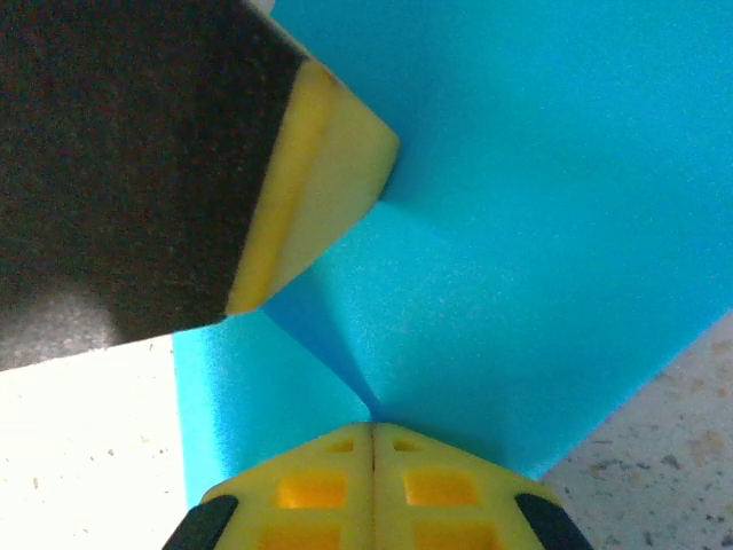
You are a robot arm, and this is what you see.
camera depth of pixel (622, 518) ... 7.6cm
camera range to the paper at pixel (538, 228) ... 7.6cm
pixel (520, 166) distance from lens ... 7.6cm
